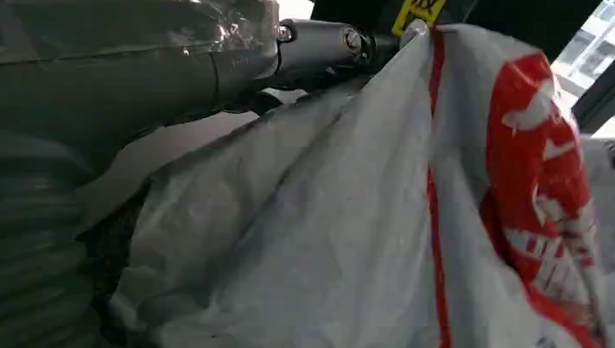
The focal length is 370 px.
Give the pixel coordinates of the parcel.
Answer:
[368, 253]

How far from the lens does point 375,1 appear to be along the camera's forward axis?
219 millimetres

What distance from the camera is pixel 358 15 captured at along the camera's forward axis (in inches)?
9.01

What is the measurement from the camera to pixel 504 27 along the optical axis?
18.5 centimetres

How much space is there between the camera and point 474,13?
19.0cm

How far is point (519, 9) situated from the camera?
0.583 ft
